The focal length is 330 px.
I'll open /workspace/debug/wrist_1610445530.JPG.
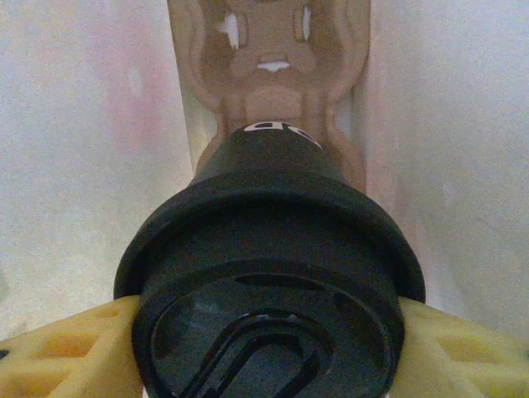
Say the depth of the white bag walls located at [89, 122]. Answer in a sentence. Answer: The z-distance from the camera to the white bag walls located at [89, 122] is 10 in.
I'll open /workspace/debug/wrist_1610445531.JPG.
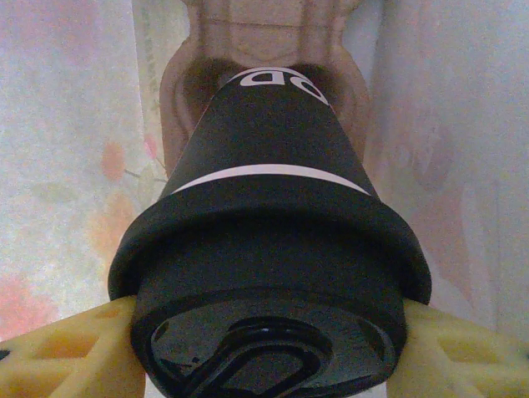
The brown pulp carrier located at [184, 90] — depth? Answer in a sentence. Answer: The image puts the brown pulp carrier located at [184, 90] at a depth of 7 in.
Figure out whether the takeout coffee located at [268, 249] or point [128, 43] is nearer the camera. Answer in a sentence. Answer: Checking point [128, 43] against the takeout coffee located at [268, 249], the one with less depth is the takeout coffee located at [268, 249].
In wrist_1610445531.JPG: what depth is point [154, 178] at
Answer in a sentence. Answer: In camera coordinates, point [154, 178] has a depth of 9 in.
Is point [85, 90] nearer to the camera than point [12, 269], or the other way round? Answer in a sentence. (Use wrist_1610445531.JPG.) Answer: Of the two, point [12, 269] and point [85, 90], the one nearest the camera is point [85, 90].
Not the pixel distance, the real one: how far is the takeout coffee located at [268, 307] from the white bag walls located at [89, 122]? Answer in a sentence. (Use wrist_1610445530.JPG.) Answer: The segment joining the takeout coffee located at [268, 307] and the white bag walls located at [89, 122] has a length of 9 in.
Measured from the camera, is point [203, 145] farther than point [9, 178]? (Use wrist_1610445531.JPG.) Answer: no
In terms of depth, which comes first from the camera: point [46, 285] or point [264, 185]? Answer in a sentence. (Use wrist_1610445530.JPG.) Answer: Of point [46, 285] and point [264, 185], the one in front from the camera's view is point [264, 185].
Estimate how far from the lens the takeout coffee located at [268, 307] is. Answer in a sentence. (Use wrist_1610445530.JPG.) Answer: The camera is separated from the takeout coffee located at [268, 307] by 3 in.
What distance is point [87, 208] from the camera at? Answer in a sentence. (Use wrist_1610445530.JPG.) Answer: From where the picture was taken, point [87, 208] is about 10 in away.
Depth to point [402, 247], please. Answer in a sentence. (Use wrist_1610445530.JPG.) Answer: Point [402, 247] appears at a camera distance of 3 in.
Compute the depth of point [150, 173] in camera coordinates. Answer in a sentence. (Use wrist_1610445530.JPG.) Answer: The estimated depth of point [150, 173] from the camera is 10 in.
